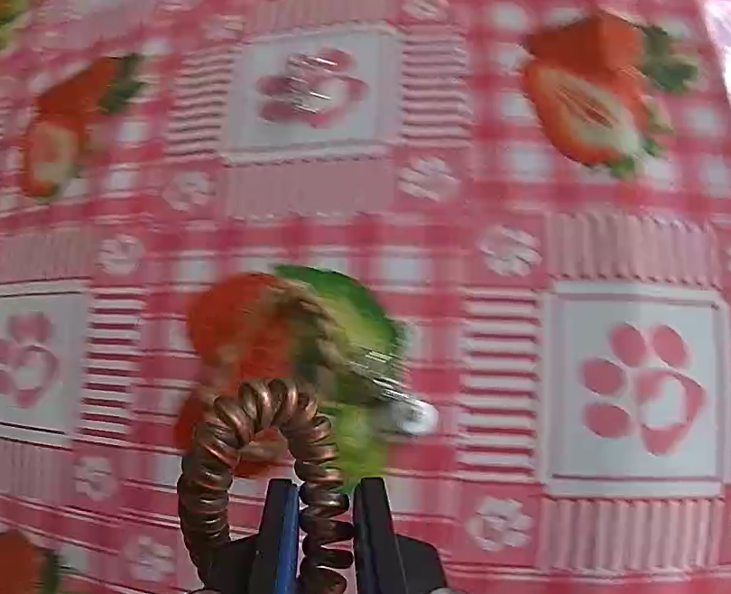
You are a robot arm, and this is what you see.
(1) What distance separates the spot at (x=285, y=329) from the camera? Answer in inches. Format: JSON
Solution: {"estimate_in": 7.8}
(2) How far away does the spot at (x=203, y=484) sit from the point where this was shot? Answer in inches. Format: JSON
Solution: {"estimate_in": 4.1}
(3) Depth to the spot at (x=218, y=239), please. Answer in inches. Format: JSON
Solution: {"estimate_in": 8.5}
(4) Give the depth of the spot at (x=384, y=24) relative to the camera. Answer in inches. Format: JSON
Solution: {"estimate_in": 9.2}
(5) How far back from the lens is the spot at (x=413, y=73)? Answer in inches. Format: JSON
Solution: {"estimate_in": 8.8}
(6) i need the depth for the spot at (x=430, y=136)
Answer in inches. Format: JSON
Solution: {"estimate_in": 8.4}
